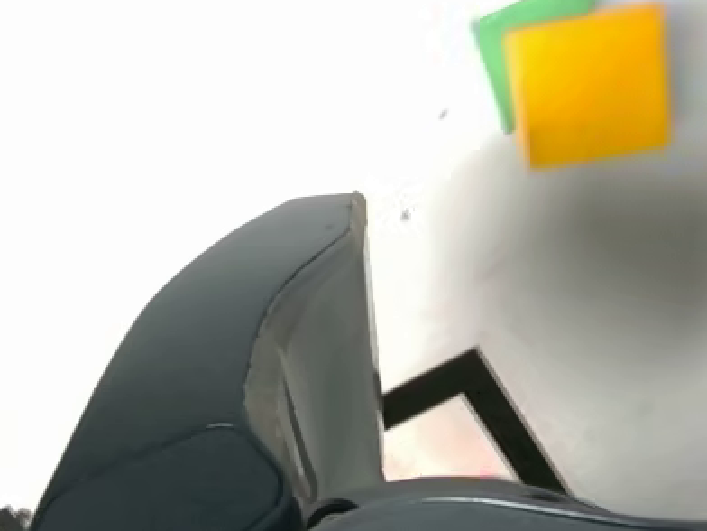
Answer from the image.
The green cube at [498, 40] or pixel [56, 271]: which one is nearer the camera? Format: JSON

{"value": "green cube at [498, 40]"}

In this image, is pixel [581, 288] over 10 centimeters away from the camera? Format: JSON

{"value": true}

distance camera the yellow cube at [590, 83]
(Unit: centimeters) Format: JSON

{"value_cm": 21.4}

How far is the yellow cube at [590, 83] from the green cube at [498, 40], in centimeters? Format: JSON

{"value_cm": 3.6}

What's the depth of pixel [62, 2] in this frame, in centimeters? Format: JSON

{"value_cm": 28.5}

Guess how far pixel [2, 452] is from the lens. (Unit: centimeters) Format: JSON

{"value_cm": 37.2}

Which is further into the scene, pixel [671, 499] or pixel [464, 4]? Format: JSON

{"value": "pixel [671, 499]"}

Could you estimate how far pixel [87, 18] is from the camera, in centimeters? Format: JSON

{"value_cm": 28.6}

